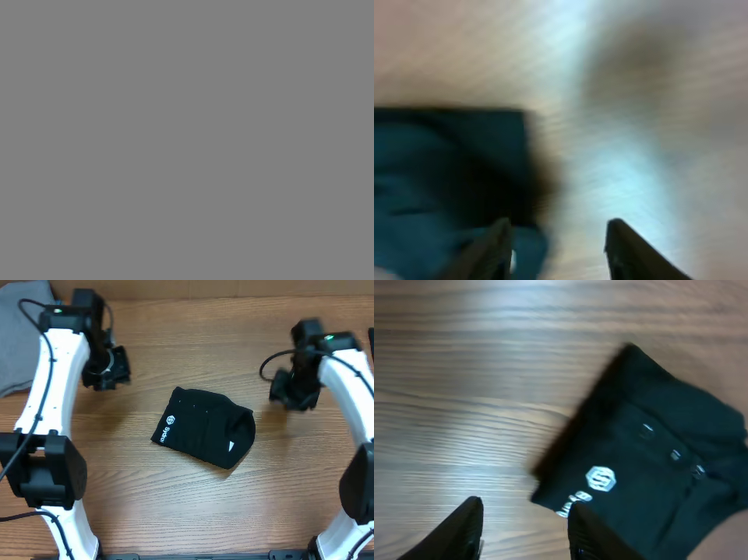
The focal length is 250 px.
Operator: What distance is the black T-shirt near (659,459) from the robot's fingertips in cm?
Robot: 18.9 cm
